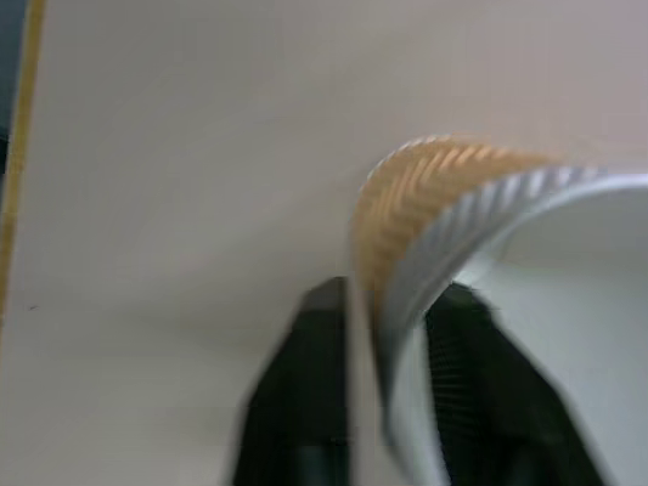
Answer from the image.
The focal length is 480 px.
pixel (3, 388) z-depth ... 17.2 centimeters.
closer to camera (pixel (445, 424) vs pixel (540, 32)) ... Pixel (445, 424).
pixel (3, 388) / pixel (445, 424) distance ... 16.8 centimeters.
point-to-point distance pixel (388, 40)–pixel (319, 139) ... 3.5 centimeters.
